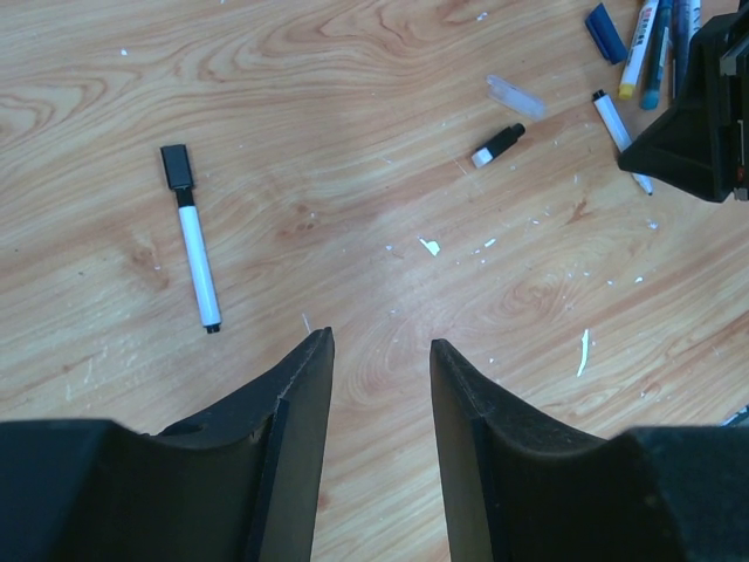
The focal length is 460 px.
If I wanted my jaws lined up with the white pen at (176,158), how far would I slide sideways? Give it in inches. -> The side-to-side move that centers the gripper on the white pen at (176,158) is 4.4 in to the left.
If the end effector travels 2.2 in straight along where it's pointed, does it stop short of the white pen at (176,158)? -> yes
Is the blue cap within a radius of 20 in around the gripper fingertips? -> yes
